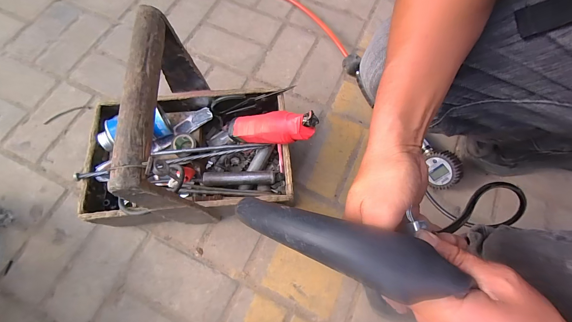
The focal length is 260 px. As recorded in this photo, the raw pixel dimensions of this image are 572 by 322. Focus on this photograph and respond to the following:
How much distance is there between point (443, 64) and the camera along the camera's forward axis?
0.234 m

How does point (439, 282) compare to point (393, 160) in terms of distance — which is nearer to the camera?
point (439, 282)

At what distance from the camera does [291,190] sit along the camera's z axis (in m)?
0.445

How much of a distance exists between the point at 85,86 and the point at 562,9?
0.833 metres

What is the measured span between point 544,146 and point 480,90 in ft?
0.808

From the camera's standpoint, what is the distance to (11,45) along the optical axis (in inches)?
26.13

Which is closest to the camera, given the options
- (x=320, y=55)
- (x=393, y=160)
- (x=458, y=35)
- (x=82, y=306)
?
(x=393, y=160)

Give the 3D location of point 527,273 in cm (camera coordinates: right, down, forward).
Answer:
(24.8, 11.6, 27.1)

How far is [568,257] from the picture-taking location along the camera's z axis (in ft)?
0.764

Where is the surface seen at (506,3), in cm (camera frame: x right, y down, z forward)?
(23.9, -17.0, 28.5)

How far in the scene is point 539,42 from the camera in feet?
0.902

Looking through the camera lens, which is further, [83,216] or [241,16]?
[241,16]

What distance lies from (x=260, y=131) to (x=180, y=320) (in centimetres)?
35.6

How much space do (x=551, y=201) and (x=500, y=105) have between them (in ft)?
1.297

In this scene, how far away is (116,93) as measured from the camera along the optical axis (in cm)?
63.3

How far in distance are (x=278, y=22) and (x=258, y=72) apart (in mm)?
169

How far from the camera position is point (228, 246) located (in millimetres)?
501

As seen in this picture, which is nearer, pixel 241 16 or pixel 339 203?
pixel 339 203

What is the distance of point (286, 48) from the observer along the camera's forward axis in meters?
0.682

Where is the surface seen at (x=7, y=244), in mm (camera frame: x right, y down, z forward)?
(-527, 157, 498)

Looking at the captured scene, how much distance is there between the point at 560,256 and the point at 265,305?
40.3cm

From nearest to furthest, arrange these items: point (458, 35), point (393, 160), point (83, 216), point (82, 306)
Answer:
point (393, 160), point (458, 35), point (83, 216), point (82, 306)

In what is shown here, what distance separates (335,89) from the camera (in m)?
0.640
